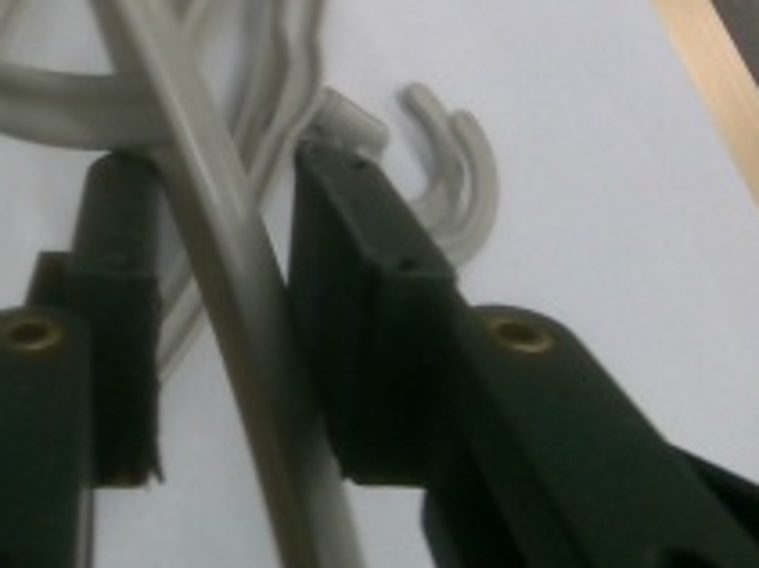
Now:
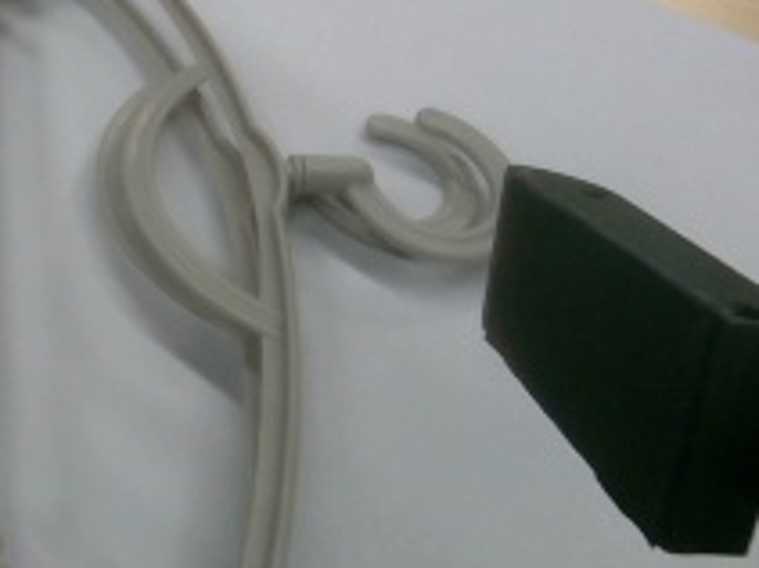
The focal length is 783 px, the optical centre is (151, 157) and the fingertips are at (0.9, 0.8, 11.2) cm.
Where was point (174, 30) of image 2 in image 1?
out of view
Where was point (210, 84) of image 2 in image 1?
out of view
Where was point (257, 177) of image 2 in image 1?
[293, 88]
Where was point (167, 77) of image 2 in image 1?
out of view
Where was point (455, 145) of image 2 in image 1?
[466, 157]
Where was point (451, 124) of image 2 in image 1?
[477, 138]
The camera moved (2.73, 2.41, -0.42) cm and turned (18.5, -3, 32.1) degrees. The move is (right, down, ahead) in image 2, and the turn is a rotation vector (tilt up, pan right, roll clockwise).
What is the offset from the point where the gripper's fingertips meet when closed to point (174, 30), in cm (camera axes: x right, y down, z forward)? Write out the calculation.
Same point in image 1: out of view, so can't triangulate
Depth by eye: about 33.5 cm
Right of the camera = (x - centre x) * depth / focal length = (174 - 151) * 33.5 / 783 = 1.0 cm
Down from the camera = (y - centre y) * depth / focal length = (30 - 157) * 33.5 / 783 = -5.4 cm
Offset = (right, down, depth) - fingertips = (1.0, -5.4, 33.5) - (0.9, 0.8, 11.2) = (0.1, -6.2, 22.3) cm
Between the fingers? no
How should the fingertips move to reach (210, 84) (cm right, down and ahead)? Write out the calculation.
Same point in image 1: out of view, so can't triangulate
Depth by eye: about 29.9 cm
Right of the camera = (x - centre x) * depth / focal length = (210 - 151) * 29.9 / 783 = 2.3 cm
Down from the camera = (y - centre y) * depth / focal length = (84 - 157) * 29.9 / 783 = -2.8 cm
Offset = (right, down, depth) - fingertips = (2.3, -2.8, 29.9) - (0.9, 0.8, 11.2) = (1.4, -3.6, 18.7) cm
Between the fingers? no
